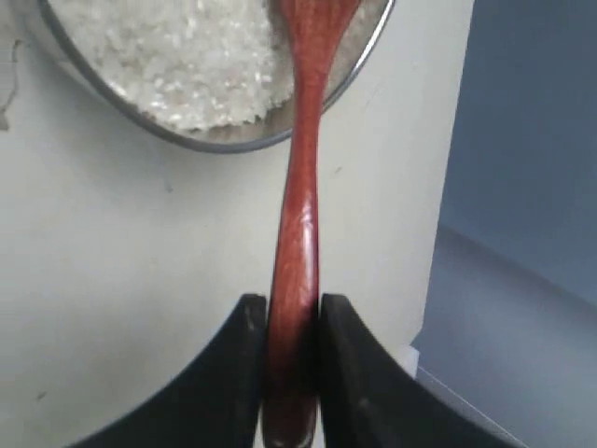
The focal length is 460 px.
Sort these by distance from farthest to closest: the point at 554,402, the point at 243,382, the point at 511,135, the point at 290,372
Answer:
the point at 554,402 > the point at 511,135 > the point at 290,372 > the point at 243,382

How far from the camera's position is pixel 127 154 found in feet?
0.627

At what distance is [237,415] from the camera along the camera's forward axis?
6.7cm

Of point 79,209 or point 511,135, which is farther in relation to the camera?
point 511,135

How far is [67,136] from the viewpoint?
0.170 metres

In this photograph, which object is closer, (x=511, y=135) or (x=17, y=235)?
(x=17, y=235)

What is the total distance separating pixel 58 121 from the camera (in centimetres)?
16.5

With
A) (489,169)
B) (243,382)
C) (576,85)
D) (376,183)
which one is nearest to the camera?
(243,382)

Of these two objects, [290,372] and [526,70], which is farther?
[526,70]

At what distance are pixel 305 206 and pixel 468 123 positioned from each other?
685 mm

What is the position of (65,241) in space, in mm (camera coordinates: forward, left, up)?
(187, 93, -15)

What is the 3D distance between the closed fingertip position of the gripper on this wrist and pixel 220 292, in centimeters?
16.7

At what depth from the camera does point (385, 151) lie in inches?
14.51

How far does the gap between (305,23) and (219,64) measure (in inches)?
1.09

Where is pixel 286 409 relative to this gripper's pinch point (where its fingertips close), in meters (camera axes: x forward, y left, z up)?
(-0.019, 0.002, -0.013)

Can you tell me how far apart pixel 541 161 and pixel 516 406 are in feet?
2.251

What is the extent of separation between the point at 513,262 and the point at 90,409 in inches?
31.74

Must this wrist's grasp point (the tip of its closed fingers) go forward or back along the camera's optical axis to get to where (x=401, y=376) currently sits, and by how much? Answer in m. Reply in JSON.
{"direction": "back", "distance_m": 0.041}

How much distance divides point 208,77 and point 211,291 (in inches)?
6.56

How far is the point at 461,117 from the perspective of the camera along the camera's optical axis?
2.409ft

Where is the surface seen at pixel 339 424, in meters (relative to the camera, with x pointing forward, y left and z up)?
(0.083, -0.008, -0.039)

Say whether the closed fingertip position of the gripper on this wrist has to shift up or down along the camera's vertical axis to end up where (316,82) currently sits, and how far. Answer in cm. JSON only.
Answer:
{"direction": "up", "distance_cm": 6.7}

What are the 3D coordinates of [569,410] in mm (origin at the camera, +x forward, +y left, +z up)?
(972, -572, -430)

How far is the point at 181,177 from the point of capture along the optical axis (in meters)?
0.218

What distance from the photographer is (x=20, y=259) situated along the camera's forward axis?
0.577ft

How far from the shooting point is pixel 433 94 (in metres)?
0.391

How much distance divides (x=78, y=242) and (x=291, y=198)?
116mm
